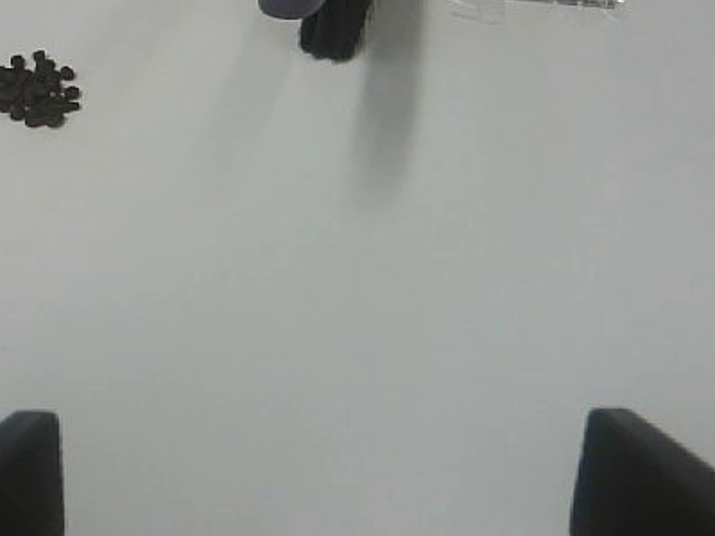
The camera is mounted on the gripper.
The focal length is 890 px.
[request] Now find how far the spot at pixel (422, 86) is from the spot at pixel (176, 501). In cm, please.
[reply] approx. 27.7 cm
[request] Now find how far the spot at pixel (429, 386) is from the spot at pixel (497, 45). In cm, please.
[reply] approx. 24.3 cm
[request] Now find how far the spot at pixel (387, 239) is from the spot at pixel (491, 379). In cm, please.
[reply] approx. 9.1 cm
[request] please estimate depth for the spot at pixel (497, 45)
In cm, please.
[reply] approx. 54.4 cm
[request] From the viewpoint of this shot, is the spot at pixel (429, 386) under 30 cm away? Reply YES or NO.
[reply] NO
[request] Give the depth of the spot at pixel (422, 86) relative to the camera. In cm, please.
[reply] approx. 52.1 cm
